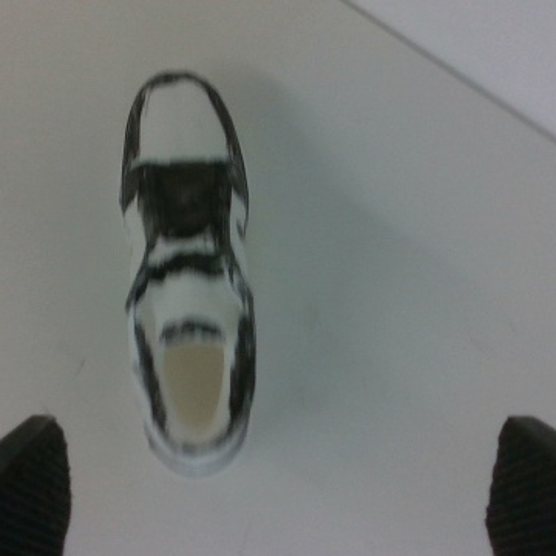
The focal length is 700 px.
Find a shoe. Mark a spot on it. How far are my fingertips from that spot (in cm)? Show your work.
Where the fingertips would meet: at (284, 462), depth ~ 11.9 cm
Shoe: at (186, 193), depth ~ 26.3 cm
Ahead = object depth - fingertip depth = 26.3 - 11.9 = 14.4 cm
Right of the fingertips ~ -2.9 cm
Down from the fingertips ~ -6.3 cm
Straight-line distance = sqrt(ahead**2 + right**2 + down**2) = sqrt(14.4**2 + (-2.9)**2 + (-6.3)**2) = 16.0 cm
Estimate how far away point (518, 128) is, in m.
0.337
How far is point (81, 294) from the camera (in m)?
0.315
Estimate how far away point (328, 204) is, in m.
0.330
